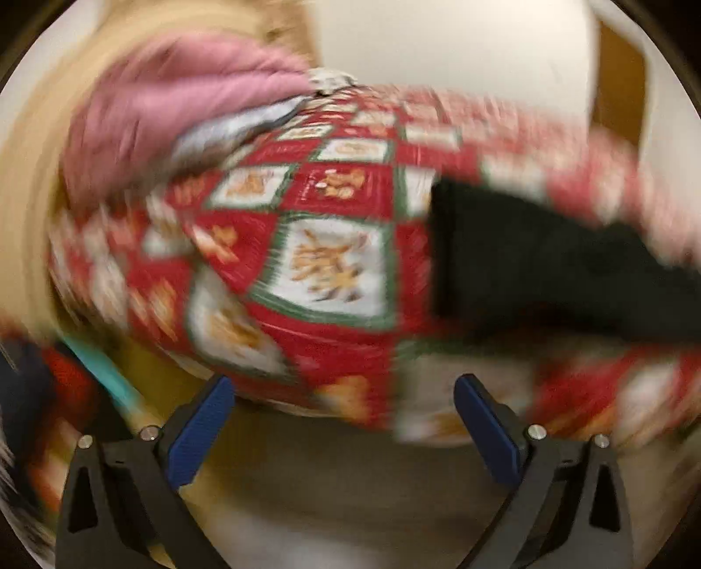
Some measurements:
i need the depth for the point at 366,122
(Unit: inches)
About 15.6 in
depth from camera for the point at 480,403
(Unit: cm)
About 8.3 cm
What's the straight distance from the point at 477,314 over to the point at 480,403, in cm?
About 7.3 cm
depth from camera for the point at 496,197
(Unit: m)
About 0.171 m
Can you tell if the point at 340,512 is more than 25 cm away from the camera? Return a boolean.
True
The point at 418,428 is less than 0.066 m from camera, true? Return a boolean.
False
